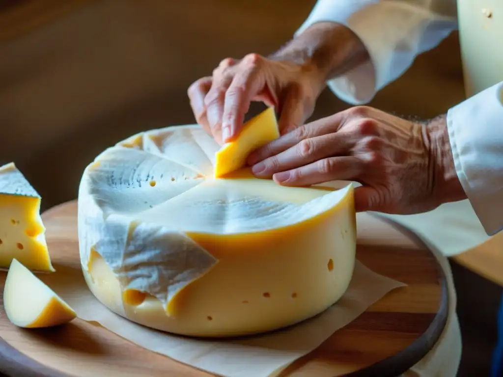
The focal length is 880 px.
Query: How far is the triangular cheese wedge @ (x=33, y=300) from me, looking through this camera?
A) 77.4 centimeters
B) 159.9 centimeters
Result: A) 77.4 centimeters
Query: Estimate the true distance between the triangular cheese wedge @ (x=33, y=300) and pixel (x=470, y=117).
A) 44.1 centimeters
B) 62.3 centimeters
Result: A) 44.1 centimeters
Query: What's the camera depth reading for pixel (x=376, y=195)?
A) 157.5 centimeters
B) 83.1 centimeters
Result: B) 83.1 centimeters
Query: What's the depth of pixel (x=470, y=117) in this frame?
A) 43.2 centimeters
B) 84.3 centimeters
C) 11.3 centimeters
D) 22.1 centimeters
Result: B) 84.3 centimeters
Query: How far does the camera sit from pixel (x=41, y=316)?
A) 115.1 centimeters
B) 174.7 centimeters
C) 75.9 centimeters
D) 50.0 centimeters
Result: C) 75.9 centimeters
Query: Give me the direct distance from pixel (x=376, y=195) to pixel (x=241, y=232).
A) 15.5 centimeters
B) 29.6 centimeters
Result: A) 15.5 centimeters
Query: How far away from the viewer does pixel (x=241, y=232) sit?
A) 74.7 centimeters
B) 15.6 centimeters
C) 34.1 centimeters
D) 163.6 centimeters
Result: A) 74.7 centimeters
